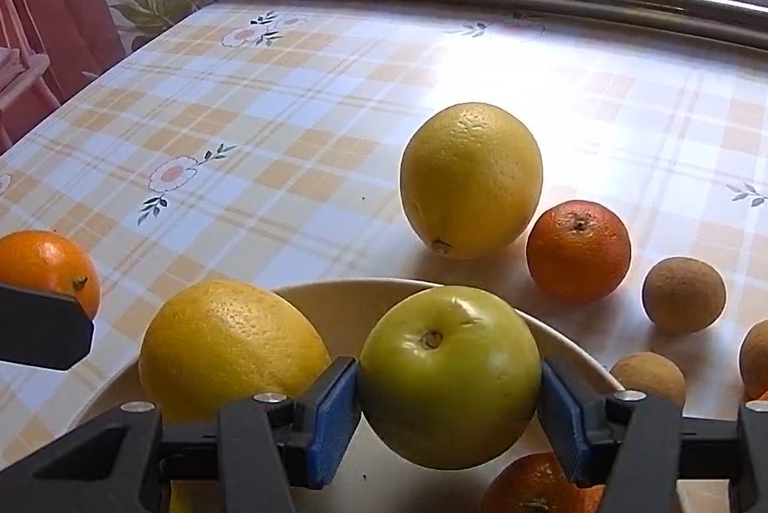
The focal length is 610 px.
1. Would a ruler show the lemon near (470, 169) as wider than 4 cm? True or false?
True.
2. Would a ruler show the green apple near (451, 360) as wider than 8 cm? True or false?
False.
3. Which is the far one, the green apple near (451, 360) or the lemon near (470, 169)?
The lemon.
